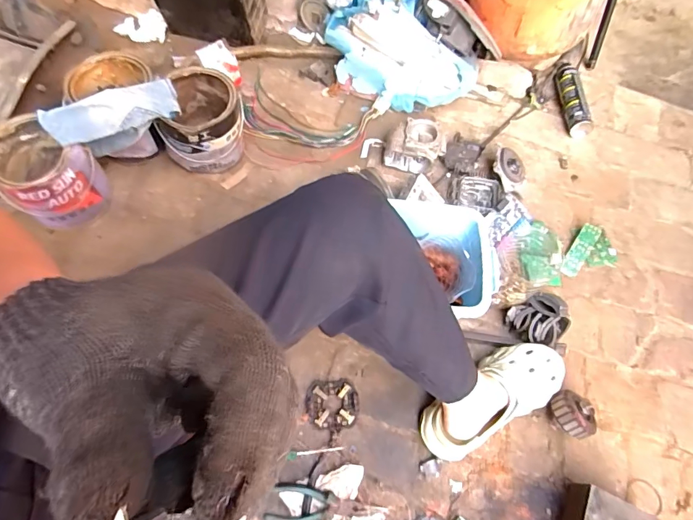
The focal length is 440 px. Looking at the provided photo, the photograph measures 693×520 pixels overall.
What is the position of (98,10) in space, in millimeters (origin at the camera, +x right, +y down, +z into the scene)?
(-663, -668, 1175)

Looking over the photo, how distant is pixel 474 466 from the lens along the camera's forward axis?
71.6 cm

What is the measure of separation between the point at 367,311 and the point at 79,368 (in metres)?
0.36

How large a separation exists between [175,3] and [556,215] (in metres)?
1.00

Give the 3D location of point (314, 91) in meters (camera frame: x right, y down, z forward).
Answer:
(-0.077, -0.411, 1.070)

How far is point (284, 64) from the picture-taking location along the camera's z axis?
3.589 feet

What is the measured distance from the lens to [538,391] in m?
0.72

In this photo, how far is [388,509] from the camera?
687 millimetres

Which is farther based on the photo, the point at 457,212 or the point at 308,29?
the point at 308,29

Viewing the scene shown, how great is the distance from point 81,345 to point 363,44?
3.247ft

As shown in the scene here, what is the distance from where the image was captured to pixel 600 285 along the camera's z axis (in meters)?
0.86

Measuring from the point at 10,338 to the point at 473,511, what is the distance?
28.48 inches

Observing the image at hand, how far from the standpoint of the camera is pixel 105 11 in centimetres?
116.7

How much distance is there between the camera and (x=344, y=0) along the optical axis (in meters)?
1.04

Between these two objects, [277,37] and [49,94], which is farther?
[277,37]

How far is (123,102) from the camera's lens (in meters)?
0.80

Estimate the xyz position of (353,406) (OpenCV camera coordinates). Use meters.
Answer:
(0.012, 0.247, 0.741)

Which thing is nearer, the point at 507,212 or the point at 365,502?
the point at 365,502

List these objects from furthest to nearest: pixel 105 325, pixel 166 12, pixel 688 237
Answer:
1. pixel 166 12
2. pixel 688 237
3. pixel 105 325

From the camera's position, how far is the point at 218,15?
3.380 ft

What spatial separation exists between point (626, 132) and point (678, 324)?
0.47 meters

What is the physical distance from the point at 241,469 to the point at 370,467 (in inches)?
25.55

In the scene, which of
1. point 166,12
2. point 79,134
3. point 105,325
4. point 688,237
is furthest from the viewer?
point 166,12
